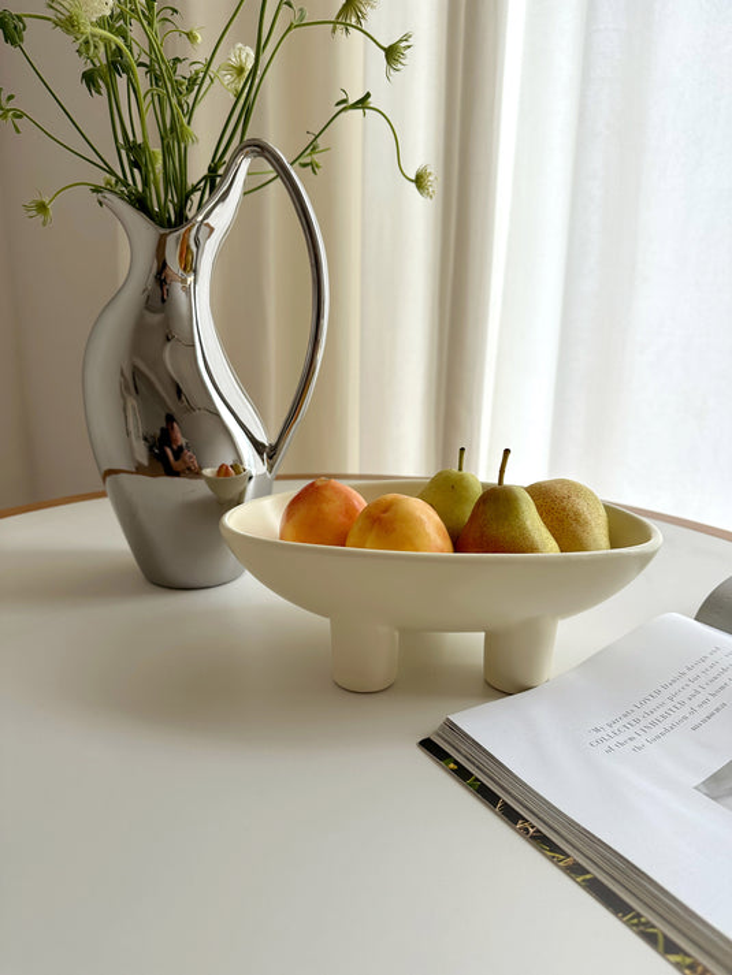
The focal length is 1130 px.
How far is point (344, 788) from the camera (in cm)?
64.6
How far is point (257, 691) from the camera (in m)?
0.747
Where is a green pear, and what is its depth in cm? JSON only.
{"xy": [505, 521], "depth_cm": 72.4}
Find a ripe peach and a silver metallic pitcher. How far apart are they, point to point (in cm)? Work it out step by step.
Ripe peach: at (400, 527), depth ≈ 71.7 cm
Silver metallic pitcher: at (186, 386), depth ≈ 87.4 cm
Gap across the image ≈ 19.0 cm
Depth gap = 87.4 - 71.7 = 15.7 cm
Total distance = √(gap across the image² + depth gap²) = √(19.0² + 15.7²) = 24.6 cm
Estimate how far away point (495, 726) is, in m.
0.680
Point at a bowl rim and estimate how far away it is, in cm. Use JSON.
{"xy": [437, 555], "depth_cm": 67.6}
